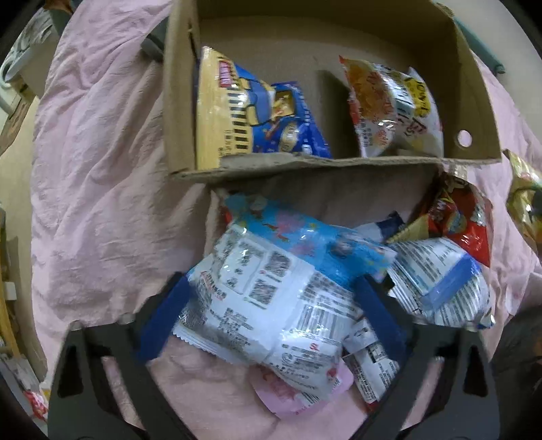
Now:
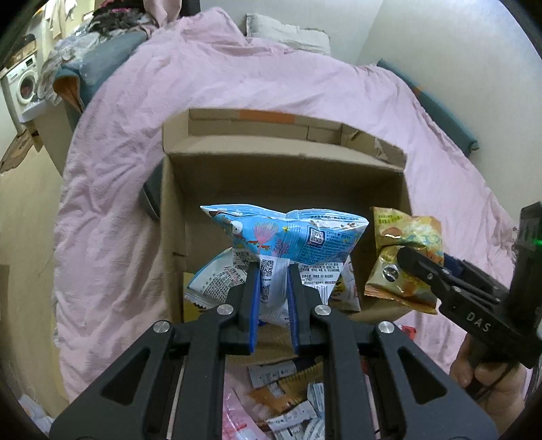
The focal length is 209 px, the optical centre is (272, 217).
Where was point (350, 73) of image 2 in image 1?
out of view
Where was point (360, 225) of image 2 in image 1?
moved
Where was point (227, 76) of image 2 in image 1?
out of view
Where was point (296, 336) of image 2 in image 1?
on the gripper
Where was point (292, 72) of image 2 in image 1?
out of view
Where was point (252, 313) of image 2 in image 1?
on the gripper
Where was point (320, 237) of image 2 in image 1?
moved
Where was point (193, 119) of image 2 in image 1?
out of view
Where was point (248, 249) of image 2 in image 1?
moved
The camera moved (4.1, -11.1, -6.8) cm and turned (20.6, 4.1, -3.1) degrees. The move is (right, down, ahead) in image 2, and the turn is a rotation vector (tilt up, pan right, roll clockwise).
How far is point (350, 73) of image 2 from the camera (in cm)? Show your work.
Match in image 1: out of view, so can't triangulate
Depth ≈ 79.6 cm
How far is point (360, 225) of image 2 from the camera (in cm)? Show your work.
Match in image 1: it moved, so can't triangulate
Depth ≈ 13.0 cm
